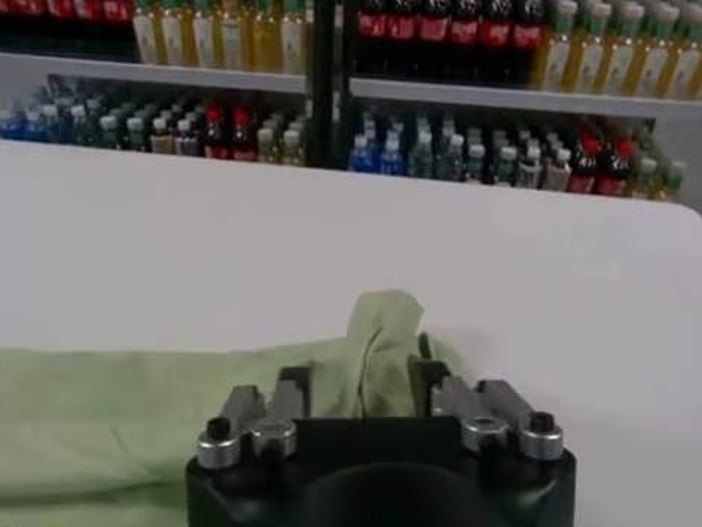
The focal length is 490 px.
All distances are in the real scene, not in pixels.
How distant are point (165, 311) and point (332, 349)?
0.436 feet

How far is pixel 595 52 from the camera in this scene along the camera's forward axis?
1.106 meters

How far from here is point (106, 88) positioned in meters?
1.469

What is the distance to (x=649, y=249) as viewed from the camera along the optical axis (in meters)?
0.446

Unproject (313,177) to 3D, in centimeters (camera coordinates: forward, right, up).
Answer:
(52.4, -4.1, 9.2)

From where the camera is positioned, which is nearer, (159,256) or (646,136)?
(159,256)

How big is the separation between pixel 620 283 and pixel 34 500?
0.423m

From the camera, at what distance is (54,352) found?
0.311 m

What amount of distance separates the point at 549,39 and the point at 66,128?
1.264 m

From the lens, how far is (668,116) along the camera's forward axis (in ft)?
3.741

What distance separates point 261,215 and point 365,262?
0.389 feet

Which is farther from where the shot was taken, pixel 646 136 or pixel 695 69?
pixel 646 136

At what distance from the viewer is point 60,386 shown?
11.09 inches

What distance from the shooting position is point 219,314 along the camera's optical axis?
34.6 cm

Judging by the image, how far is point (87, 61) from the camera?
1200 millimetres

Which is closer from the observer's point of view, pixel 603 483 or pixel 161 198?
pixel 603 483

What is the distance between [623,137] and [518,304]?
3.654 ft

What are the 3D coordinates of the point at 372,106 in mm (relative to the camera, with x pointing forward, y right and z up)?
(1388, 62, 447)

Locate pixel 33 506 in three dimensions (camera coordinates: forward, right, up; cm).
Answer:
(23.2, -15.3, -11.7)

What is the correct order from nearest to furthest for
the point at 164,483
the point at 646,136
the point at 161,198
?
the point at 164,483 < the point at 161,198 < the point at 646,136

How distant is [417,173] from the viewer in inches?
50.53

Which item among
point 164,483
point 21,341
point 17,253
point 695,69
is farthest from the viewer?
point 695,69

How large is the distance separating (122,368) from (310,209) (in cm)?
23.6
